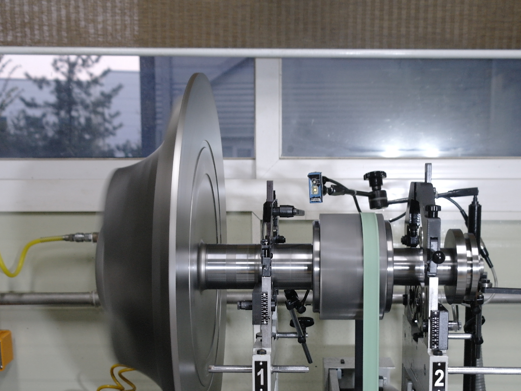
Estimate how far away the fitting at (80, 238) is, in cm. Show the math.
Edge pixels: (62, 237), (98, 237)
Actual span ≈ 9.5 cm
Span in the image = 98 - 62 = 36 px
Focal length ≈ 720 px
Distance from the camera = focal length × actual span / span in the image = 720 × 9.5 / 36 = 190.0 cm
